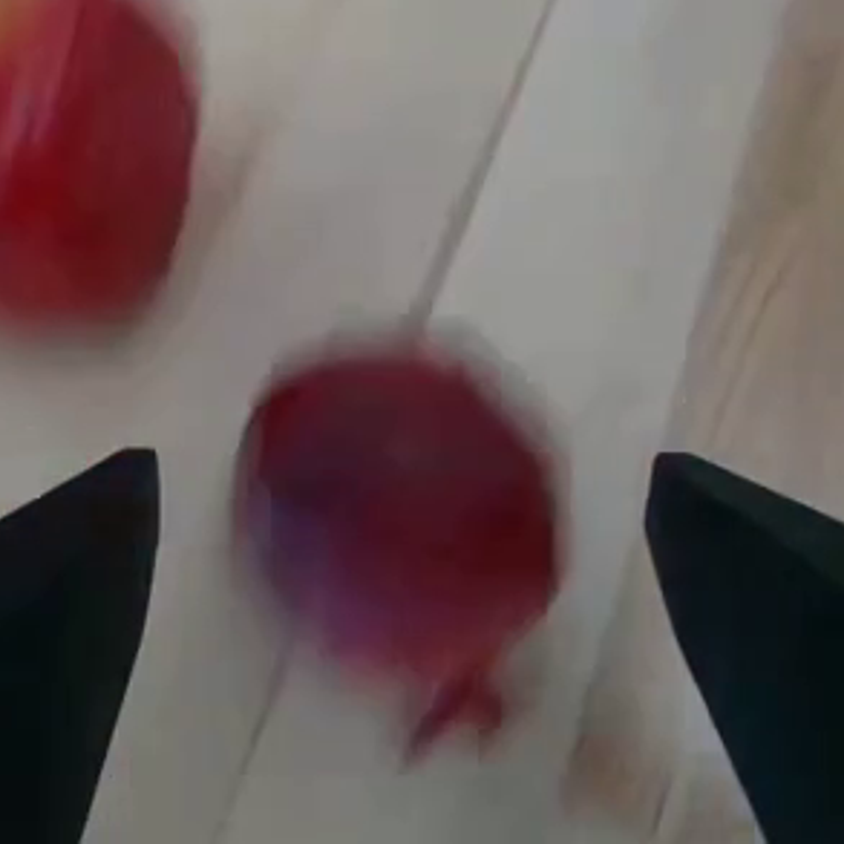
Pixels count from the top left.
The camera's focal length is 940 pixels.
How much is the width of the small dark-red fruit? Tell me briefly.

The small dark-red fruit is approximately 4.7cm in width.

